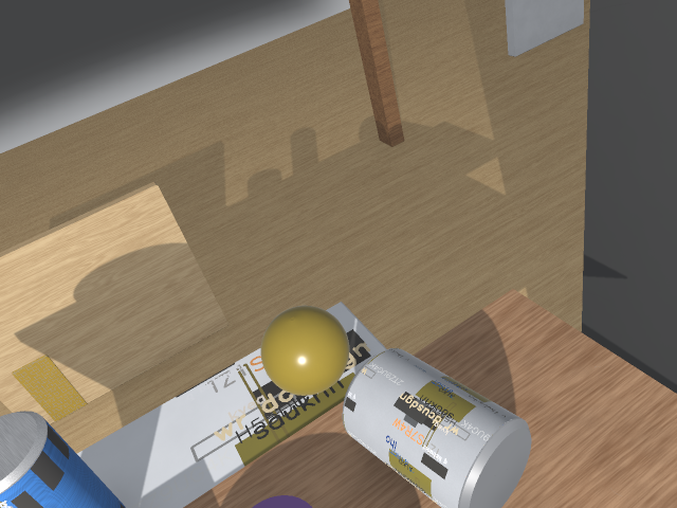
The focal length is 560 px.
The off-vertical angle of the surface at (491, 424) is 77°.
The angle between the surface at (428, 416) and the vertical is 75°.
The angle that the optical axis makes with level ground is 36°.
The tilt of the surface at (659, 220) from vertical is 0°.
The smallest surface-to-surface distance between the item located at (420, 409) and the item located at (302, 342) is 0.04 m.
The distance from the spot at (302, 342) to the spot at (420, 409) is 0.12 m.
